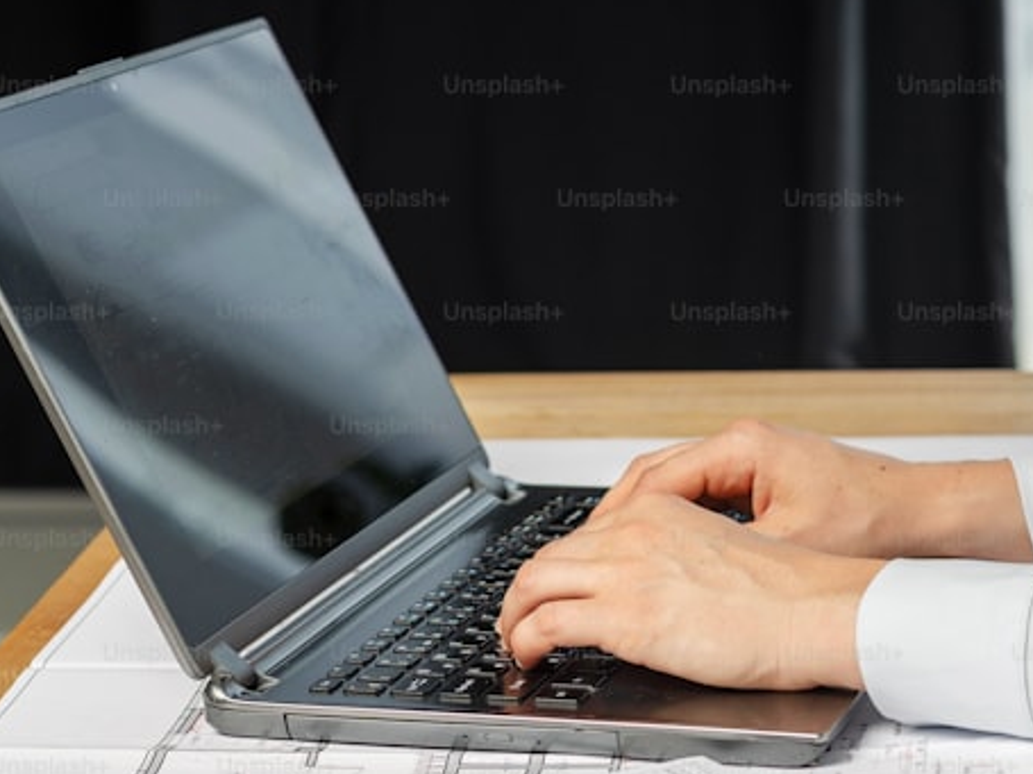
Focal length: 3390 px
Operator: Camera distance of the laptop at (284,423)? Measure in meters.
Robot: 1.23 m
